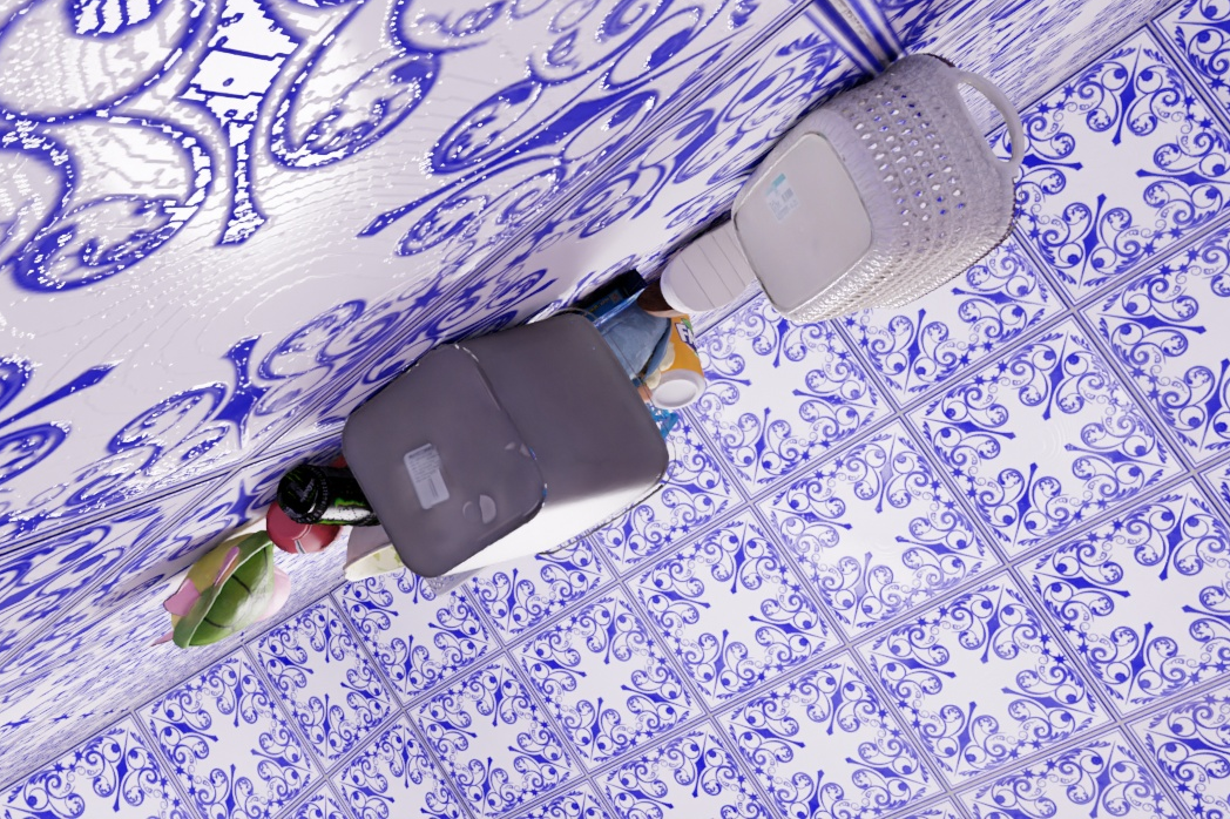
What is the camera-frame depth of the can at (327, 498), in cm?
98.4
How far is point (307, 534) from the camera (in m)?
1.03
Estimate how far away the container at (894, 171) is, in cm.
94.1
